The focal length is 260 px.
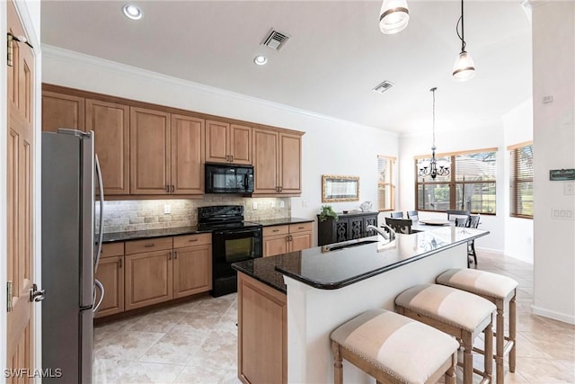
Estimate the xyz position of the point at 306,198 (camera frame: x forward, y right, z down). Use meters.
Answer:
(5.26, 0.39, 0.13)

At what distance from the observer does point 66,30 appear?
2682mm

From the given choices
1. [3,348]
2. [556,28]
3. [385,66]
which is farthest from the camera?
[385,66]

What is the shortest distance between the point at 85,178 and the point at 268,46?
261cm

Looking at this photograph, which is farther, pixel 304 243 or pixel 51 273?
pixel 304 243

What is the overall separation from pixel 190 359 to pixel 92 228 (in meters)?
1.34

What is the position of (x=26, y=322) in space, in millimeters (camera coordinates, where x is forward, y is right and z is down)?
(1180, -1176, 587)

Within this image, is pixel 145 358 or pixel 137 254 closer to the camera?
pixel 145 358

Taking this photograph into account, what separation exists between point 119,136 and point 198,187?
1.08 metres

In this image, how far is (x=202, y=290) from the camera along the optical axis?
11.0 ft

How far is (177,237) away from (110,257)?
0.68m

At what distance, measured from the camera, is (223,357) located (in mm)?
2223

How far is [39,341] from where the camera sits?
1.42 metres

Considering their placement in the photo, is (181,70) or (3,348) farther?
(181,70)

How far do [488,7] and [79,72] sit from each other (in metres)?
4.78

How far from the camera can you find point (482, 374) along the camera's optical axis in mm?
1772

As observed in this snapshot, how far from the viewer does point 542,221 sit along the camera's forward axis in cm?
294

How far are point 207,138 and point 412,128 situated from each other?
560 cm

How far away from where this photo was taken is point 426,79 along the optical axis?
14.9 feet

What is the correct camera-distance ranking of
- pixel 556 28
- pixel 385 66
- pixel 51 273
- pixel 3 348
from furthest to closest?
pixel 385 66 > pixel 556 28 > pixel 51 273 > pixel 3 348

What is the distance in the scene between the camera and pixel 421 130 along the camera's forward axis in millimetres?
7098

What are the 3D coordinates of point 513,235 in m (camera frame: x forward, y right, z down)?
(5.57, 4.81, 0.92)

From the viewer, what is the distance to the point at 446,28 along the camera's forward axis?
10.8ft
